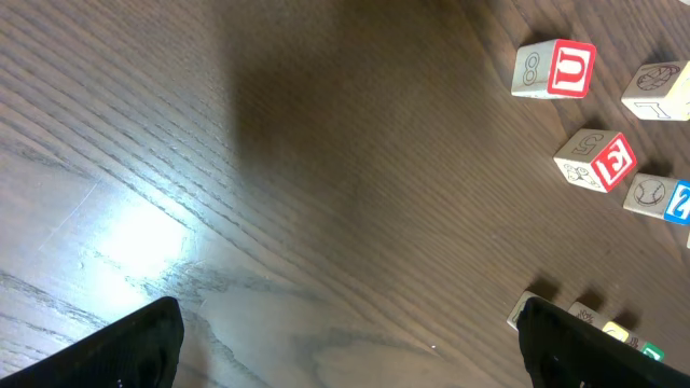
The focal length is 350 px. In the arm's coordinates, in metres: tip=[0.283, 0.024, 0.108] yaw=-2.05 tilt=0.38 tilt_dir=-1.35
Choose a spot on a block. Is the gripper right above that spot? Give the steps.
Block: pixel (554, 63)
Spot straight below the gripper: (286, 208)
Offset right in the picture ≈ 0.150 m
Offset up in the picture ≈ 0.086 m
Picture right, in the arm's axes = (cos(yaw), sin(yaw)) = (cos(-2.05), sin(-2.05)) = (-0.461, -0.887)
Picture up, in the arm's axes = (-sin(yaw), cos(yaw)) = (0.887, -0.461)
Move = offset right * picture right + offset up * picture up = 0.150 * (-0.461, -0.887) + 0.086 * (0.887, -0.461) = (0.007, -0.173) m
Target = tip + move = (0.283, 0.024) + (0.007, -0.173) = (0.290, -0.149) m
Length of the move = sqrt(0.007^2 + (-0.173)^2) = 0.173 m
Lined up (within 0.02 m)? 0.173 >= 0.02, so no
